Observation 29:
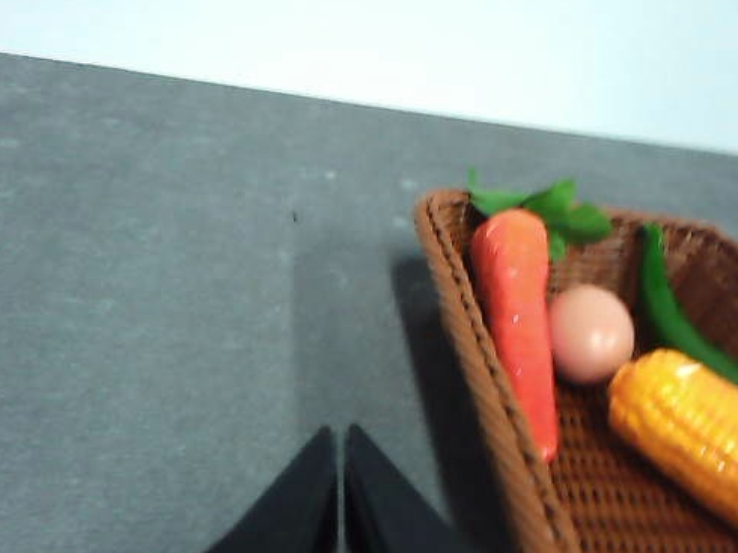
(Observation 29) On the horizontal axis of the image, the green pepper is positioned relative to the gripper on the right.
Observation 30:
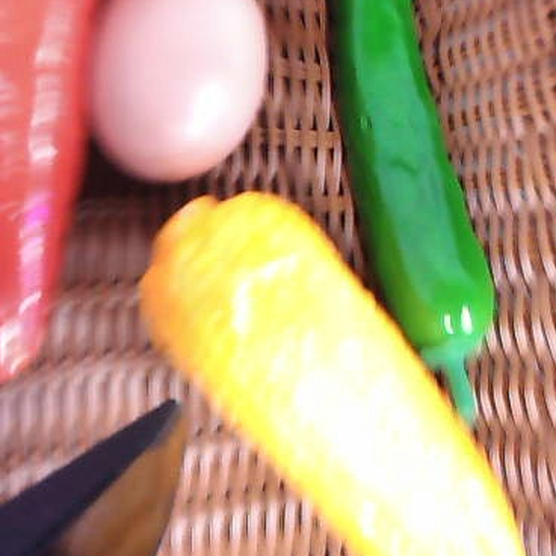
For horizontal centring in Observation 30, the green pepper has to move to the left.
